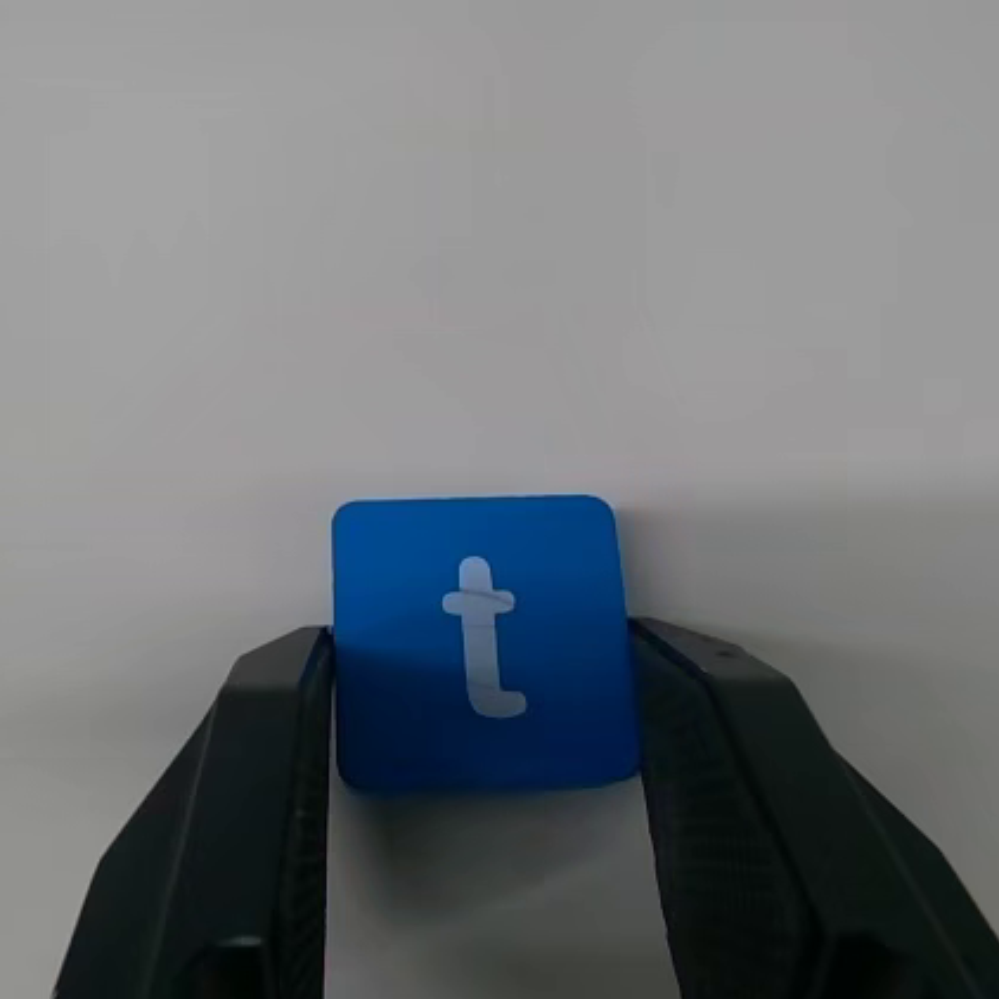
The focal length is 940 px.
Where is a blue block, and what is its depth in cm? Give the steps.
Position in the image: (479, 604)
Edges: (337, 648), (628, 641)
Span in the image = √((628 - 337)² + (648 - 641)²) = 291 px
Actual span ≈ 3.0 cm
Depth = focal length · actual span / span in the image = 940 · 3.0 / 291 = 9.7 cm
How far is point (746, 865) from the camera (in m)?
0.067
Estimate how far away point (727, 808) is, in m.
0.070
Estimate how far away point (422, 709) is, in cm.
9.5
